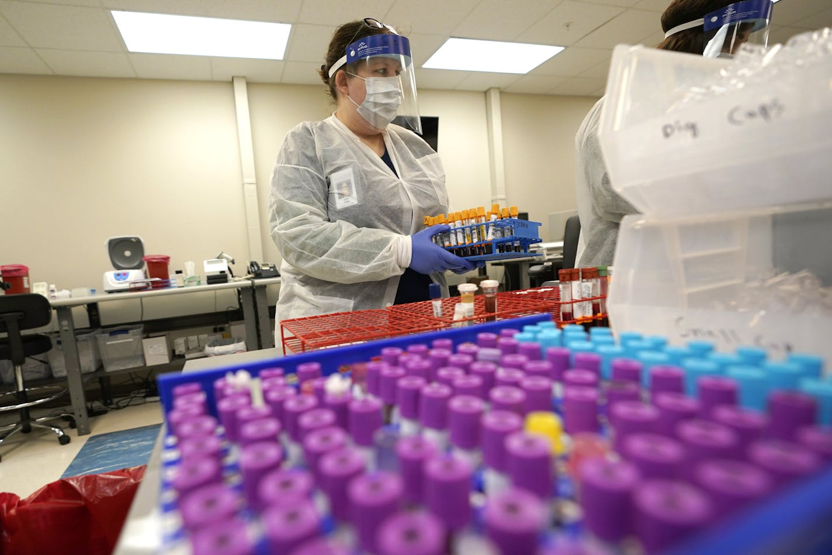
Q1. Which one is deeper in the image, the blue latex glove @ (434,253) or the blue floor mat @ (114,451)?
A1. The blue floor mat is deeper.

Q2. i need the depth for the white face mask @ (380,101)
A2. I'd estimate 1.32m.

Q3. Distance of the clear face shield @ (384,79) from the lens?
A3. Looks like 1.31m.

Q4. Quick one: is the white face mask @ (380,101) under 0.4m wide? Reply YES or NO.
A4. YES

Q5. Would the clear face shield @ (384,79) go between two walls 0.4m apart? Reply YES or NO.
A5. YES

